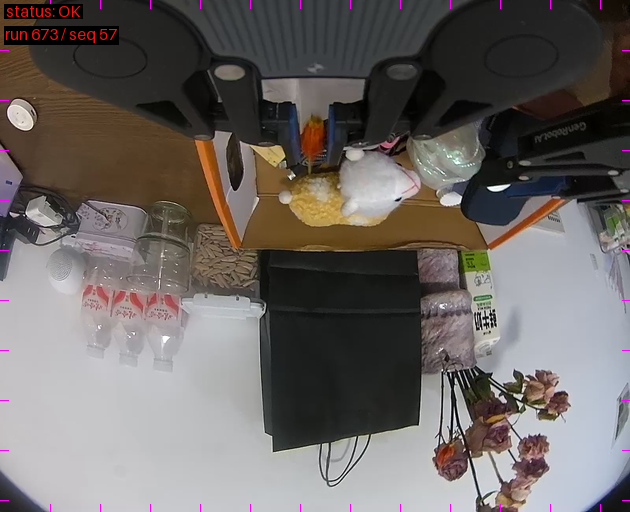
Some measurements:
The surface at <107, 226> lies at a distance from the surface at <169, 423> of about 32.8 cm.
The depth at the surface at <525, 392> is 37.1 cm.
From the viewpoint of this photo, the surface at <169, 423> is 35.9 cm away.
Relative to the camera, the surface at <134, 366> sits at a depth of 36.4 cm.
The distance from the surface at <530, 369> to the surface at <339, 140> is 93.1 cm.
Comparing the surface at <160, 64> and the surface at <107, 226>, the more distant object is the surface at <107, 226>.
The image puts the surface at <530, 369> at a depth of 61.2 cm.
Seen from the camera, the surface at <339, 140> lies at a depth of 10.0 cm.
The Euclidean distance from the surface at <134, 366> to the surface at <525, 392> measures 68.1 cm.
